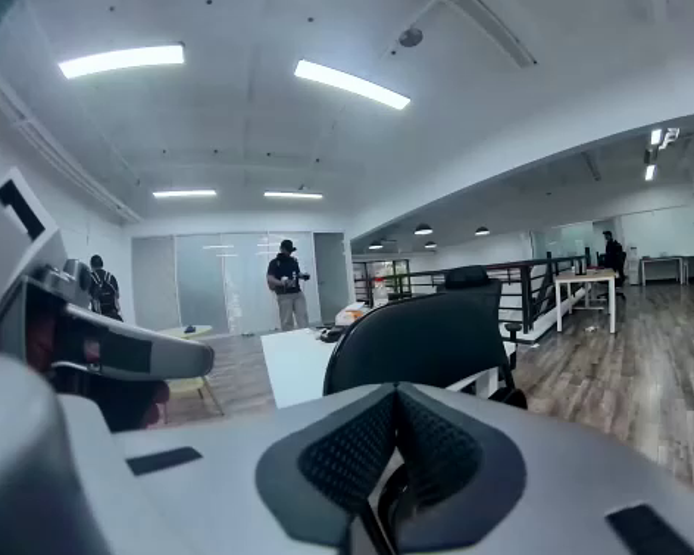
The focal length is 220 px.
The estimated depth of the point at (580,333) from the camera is 183.1 cm.
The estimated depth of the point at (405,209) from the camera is 418.7 cm.
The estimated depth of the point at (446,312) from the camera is 42.0 cm.
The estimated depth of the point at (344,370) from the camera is 30.0 cm.
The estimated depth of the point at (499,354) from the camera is 44.6 cm.
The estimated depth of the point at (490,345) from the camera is 44.0 cm.
